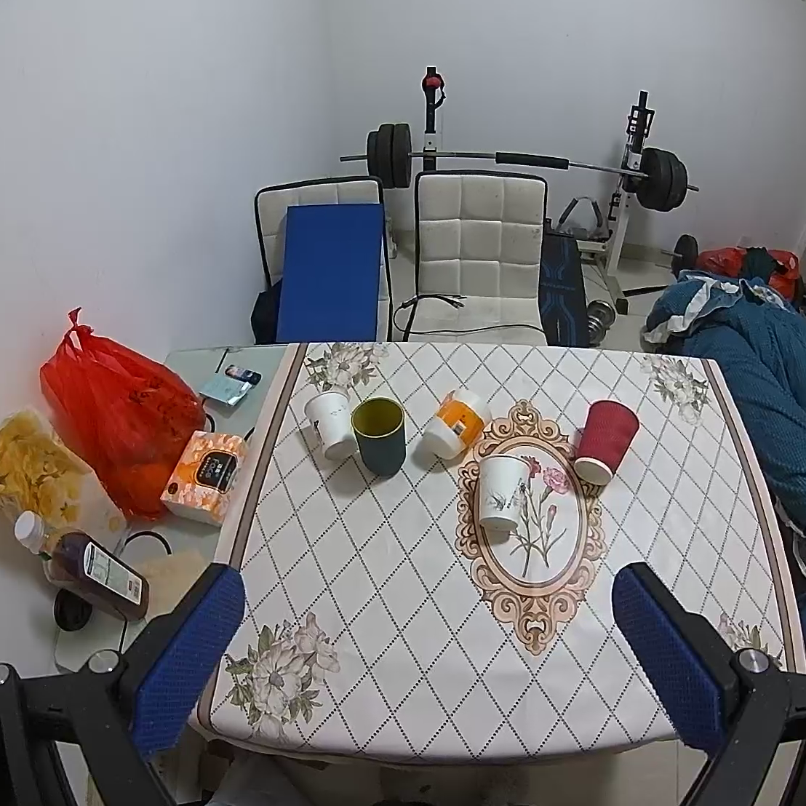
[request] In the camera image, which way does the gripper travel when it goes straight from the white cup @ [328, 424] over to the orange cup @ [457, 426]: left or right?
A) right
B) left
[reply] A
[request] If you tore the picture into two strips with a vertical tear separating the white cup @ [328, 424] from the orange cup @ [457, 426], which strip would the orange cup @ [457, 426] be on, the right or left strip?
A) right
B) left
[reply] A
